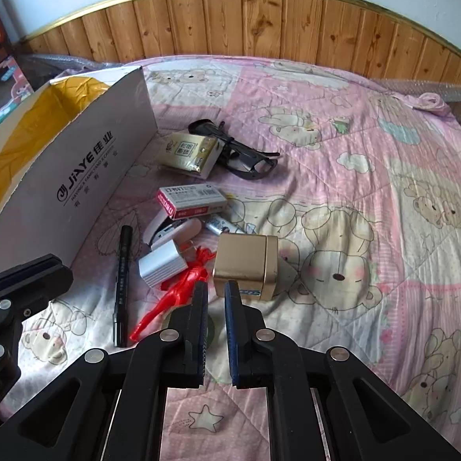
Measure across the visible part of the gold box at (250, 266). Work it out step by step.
Actual size ≈ 5.1 cm
Edges: (214, 264), (277, 268)
Apparent size = sqrt((277 - 214)^2 + (268 - 264)^2) = 63 px
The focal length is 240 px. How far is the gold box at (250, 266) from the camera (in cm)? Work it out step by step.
Distance from the camera = focal length * actual size / apparent size = 240 * 5.1 / 63 = 19.4 cm
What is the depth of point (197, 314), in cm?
9.3
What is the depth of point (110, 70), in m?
0.29
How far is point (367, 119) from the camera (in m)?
0.37
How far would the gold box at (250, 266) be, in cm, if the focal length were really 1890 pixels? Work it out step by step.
Distance from the camera = focal length * actual size / apparent size = 1890 * 5.1 / 63 = 153.0 cm
